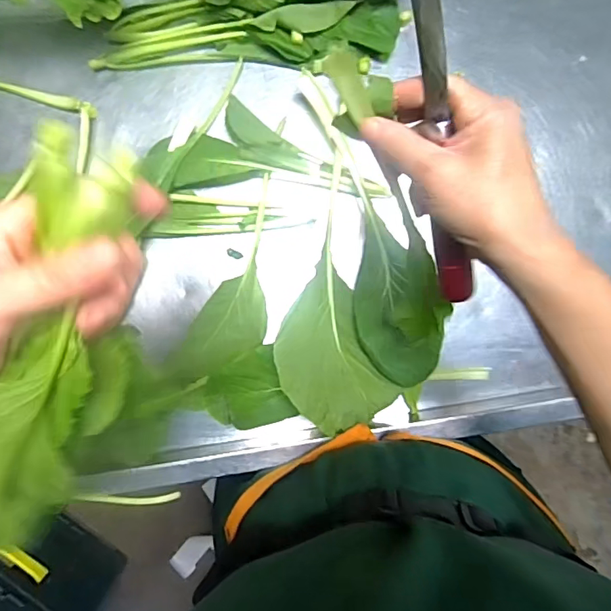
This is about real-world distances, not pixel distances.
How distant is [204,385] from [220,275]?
4.50 inches

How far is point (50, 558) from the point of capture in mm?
1061

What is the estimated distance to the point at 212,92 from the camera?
1.609 feet

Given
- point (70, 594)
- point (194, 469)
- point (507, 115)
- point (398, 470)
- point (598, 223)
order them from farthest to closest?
point (70, 594) → point (598, 223) → point (194, 469) → point (398, 470) → point (507, 115)

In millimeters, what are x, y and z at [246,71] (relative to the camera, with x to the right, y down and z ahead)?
(-65, -256, 493)

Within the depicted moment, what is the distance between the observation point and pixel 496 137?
24.8 cm

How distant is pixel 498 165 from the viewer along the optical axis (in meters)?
0.245

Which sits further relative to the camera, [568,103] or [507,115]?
[568,103]

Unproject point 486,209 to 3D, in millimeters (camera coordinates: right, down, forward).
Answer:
(92, -50, 247)

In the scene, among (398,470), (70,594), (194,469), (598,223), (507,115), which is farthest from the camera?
(70,594)

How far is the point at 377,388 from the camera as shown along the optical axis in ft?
1.540

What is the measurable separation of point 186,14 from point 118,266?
0.406m

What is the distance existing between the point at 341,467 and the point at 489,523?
0.376 ft

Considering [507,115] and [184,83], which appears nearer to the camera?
[507,115]

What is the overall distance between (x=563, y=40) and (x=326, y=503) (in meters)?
0.527

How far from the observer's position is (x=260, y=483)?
1.460ft

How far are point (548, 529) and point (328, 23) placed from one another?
1.634ft

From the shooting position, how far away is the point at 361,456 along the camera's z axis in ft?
1.357

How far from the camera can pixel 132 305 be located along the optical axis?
0.491 metres

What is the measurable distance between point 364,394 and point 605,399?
0.222 meters

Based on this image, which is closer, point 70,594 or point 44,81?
point 44,81

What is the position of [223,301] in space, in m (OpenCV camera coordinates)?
(-0.085, -0.005, 0.477)

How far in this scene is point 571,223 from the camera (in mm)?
509
